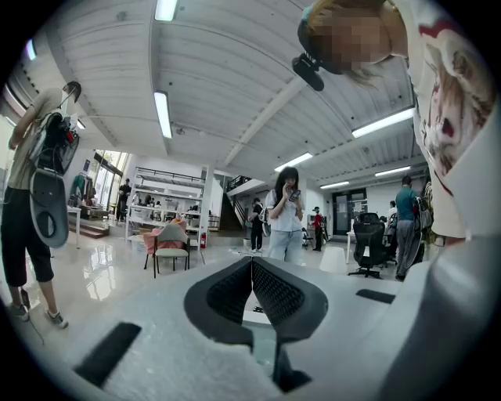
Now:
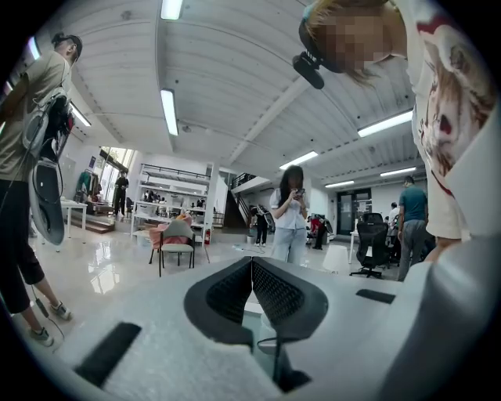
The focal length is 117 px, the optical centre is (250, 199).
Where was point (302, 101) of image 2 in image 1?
[296, 103]
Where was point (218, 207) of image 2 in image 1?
[213, 211]
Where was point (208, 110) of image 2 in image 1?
[202, 113]
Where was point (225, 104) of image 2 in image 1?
[219, 106]
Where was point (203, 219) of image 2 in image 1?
[198, 223]
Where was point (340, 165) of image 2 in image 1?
[334, 166]
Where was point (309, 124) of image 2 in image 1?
[303, 126]
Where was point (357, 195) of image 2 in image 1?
[352, 195]
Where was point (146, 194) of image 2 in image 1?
[141, 198]
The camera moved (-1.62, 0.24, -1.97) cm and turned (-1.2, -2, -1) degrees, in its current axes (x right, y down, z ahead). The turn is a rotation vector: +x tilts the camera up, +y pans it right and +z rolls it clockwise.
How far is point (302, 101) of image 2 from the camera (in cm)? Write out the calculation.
In image 1: (296, 103)
Lens distortion: too large to triangulate
Depth by eye ~ 154.5 cm
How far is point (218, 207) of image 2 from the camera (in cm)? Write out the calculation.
In image 1: (213, 211)
Lens distortion: small
Corrected for the turn = (213, 211) rotated by (1.2, 2, 1) degrees = (217, 208)
Disparity in x = 217 - 218 = -1 px, too small to triangulate
Depth by eye ~ 629.6 cm
